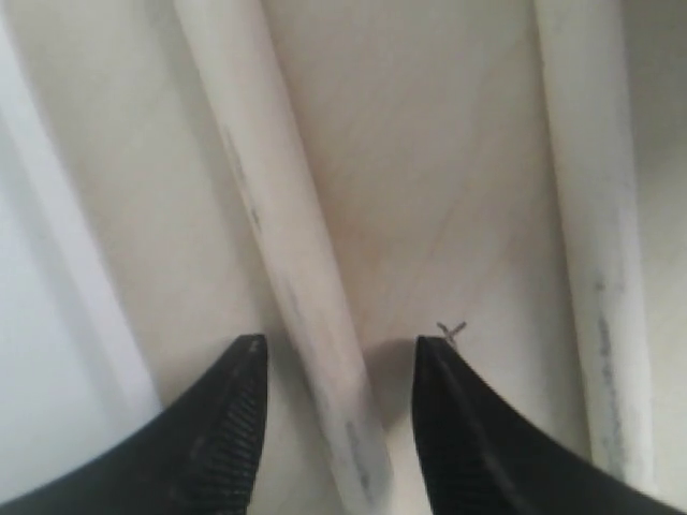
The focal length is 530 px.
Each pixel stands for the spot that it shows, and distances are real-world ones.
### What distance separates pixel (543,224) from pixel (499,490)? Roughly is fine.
approximately 66 mm

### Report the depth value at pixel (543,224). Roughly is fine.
approximately 116 mm

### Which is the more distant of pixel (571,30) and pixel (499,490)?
pixel (571,30)

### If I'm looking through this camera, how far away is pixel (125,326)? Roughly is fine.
approximately 118 mm

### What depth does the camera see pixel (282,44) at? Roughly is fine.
approximately 103 mm

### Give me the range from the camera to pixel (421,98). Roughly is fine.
approximately 107 mm

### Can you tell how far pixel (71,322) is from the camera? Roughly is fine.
approximately 121 mm

